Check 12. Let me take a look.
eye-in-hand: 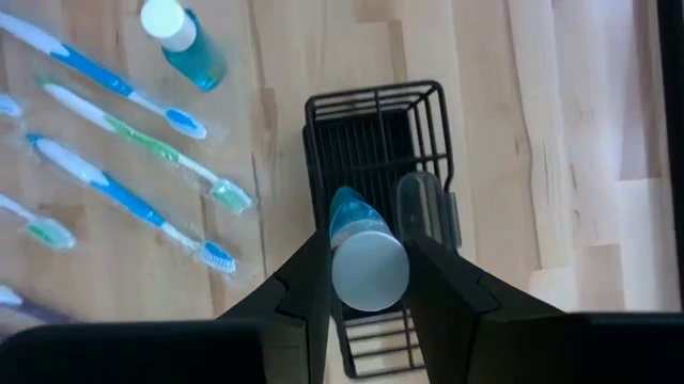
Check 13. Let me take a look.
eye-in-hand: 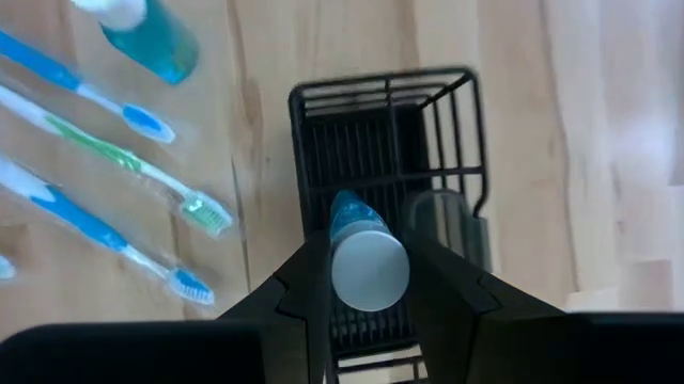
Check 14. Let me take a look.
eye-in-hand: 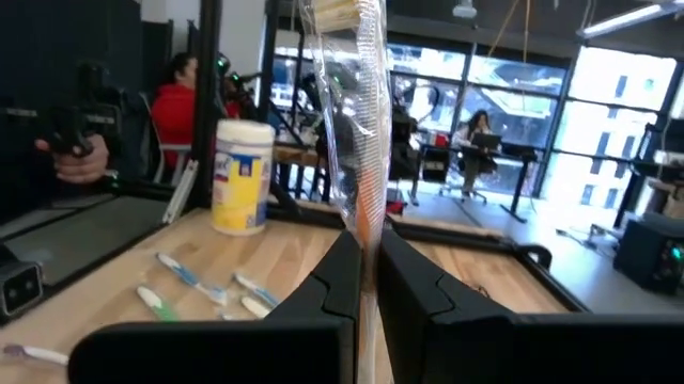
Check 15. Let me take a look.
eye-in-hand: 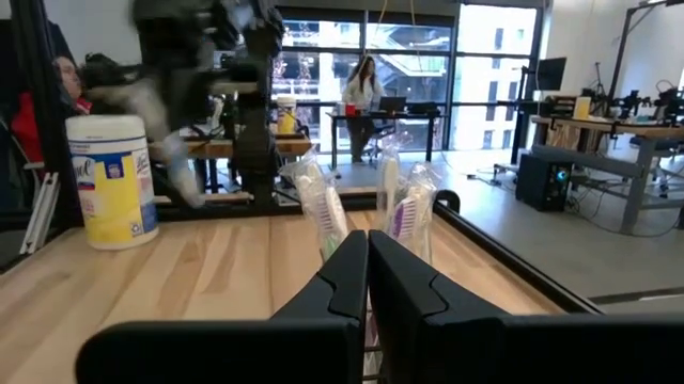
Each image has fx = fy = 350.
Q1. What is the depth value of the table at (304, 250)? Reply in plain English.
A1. From where the picture was taken, the table at (304, 250) is about 22.6 inches away.

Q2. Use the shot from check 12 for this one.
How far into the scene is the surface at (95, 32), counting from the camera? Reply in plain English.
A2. The surface at (95, 32) sits 10.4 inches from the camera.

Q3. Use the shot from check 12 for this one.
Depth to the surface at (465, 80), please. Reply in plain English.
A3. Relative to the camera, the surface at (465, 80) sits at a depth of 11.3 inches.

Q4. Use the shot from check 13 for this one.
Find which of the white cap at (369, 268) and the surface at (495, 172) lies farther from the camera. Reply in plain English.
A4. Between the white cap at (369, 268) and the surface at (495, 172), the object deeper in the scene is the surface at (495, 172).

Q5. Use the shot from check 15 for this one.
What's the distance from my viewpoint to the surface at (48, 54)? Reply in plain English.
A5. In camera coordinates, the surface at (48, 54) has a depth of 22.7 inches.

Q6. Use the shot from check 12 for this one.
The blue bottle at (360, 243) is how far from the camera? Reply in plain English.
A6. The depth of the blue bottle at (360, 243) is 3.6 inches.

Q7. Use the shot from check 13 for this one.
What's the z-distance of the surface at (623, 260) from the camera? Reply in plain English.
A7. The scene depth at the surface at (623, 260) is 9.8 inches.

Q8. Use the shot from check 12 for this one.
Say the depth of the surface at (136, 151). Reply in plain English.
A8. The z-distance from the camera to the surface at (136, 151) is 10.5 inches.

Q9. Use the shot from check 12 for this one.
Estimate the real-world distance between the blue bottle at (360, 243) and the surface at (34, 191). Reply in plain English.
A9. A string stretched from the blue bottle at (360, 243) to the surface at (34, 191) would measure 11.6 inches.

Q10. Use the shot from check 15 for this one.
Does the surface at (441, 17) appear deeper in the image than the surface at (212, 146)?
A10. yes

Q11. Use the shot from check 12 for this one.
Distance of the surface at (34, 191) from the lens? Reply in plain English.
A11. Looking through the camera, the surface at (34, 191) is about 10.4 inches away.

